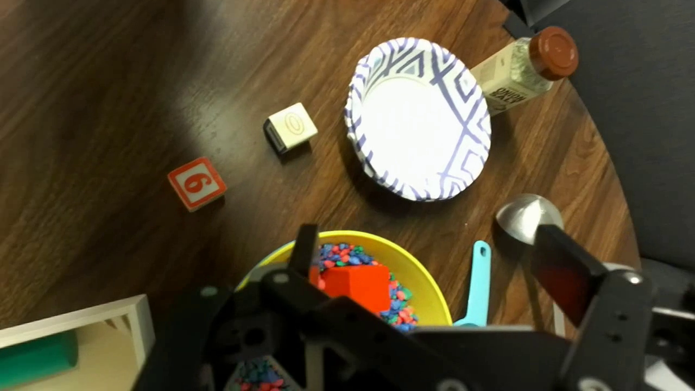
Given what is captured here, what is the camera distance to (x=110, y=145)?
0.298m

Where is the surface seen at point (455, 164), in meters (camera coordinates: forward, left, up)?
(0.384, -0.101, 0.032)

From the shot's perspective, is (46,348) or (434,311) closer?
(46,348)

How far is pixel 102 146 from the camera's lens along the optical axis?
29.6 centimetres

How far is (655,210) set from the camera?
3.996ft

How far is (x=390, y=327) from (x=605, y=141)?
4.718 ft

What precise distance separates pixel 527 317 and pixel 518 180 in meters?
0.147

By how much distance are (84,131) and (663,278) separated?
1.493m

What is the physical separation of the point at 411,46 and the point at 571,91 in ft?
0.827

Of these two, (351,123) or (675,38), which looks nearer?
(351,123)

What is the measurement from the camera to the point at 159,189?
1.004ft

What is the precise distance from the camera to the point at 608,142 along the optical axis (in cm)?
126.3

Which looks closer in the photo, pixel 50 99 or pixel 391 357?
pixel 391 357

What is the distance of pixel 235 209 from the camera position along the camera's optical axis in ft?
1.067

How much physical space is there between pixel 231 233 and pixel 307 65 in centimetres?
16.5

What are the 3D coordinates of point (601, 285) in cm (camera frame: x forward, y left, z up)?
(11.3, -7.1, -2.5)

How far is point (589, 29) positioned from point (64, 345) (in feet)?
4.737

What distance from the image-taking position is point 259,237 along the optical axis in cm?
32.9

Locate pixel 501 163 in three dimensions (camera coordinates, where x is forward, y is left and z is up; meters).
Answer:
(0.433, -0.164, 0.037)

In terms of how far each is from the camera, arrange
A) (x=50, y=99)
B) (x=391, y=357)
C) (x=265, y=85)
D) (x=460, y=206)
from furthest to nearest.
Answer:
1. (x=460, y=206)
2. (x=265, y=85)
3. (x=50, y=99)
4. (x=391, y=357)

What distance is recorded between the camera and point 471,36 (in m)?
0.440

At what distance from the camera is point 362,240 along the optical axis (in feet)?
0.945

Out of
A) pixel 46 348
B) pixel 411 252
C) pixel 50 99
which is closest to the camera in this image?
pixel 46 348
